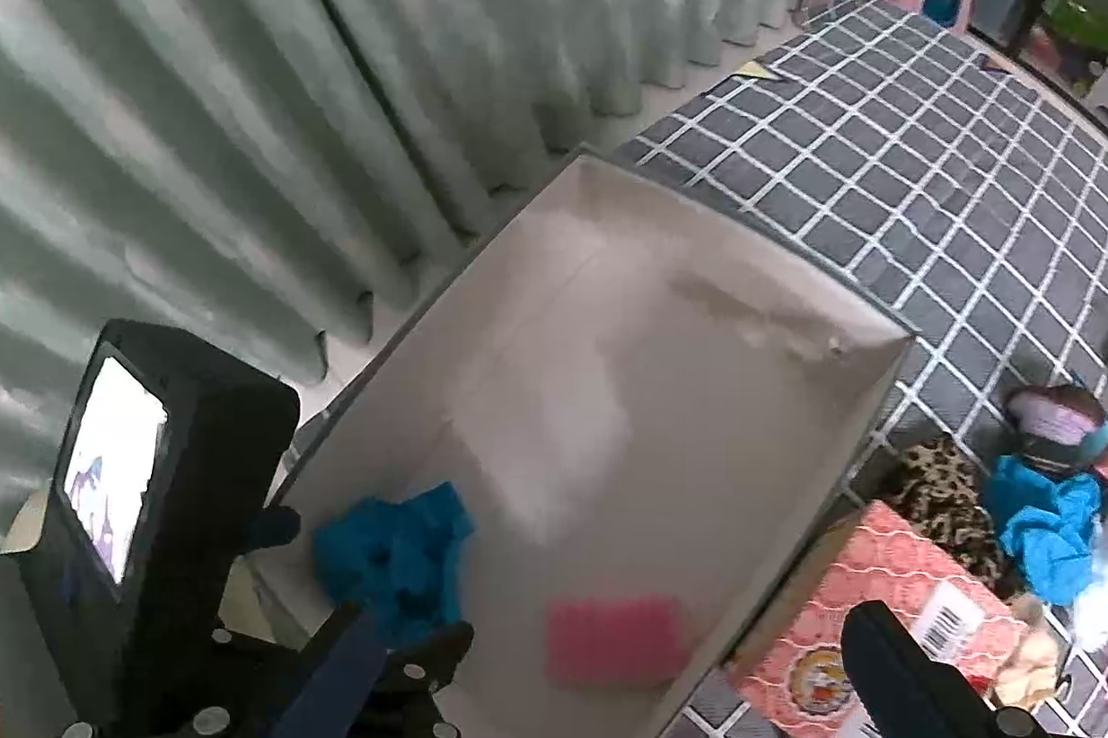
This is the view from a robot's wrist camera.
Sanity check: how long is the pink foam sponge located at (599, 643) really? 7.5 cm
